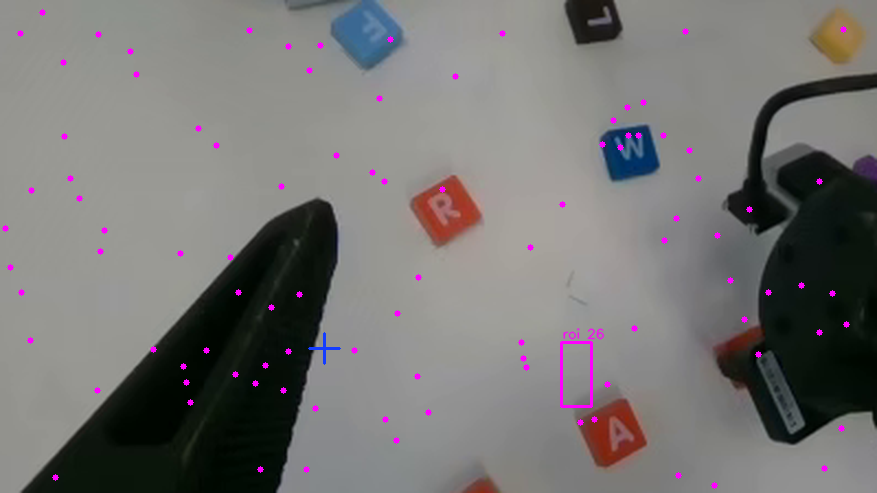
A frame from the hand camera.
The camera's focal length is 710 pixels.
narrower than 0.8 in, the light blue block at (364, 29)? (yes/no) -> no
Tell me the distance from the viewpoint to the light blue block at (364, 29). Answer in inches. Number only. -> 16.3
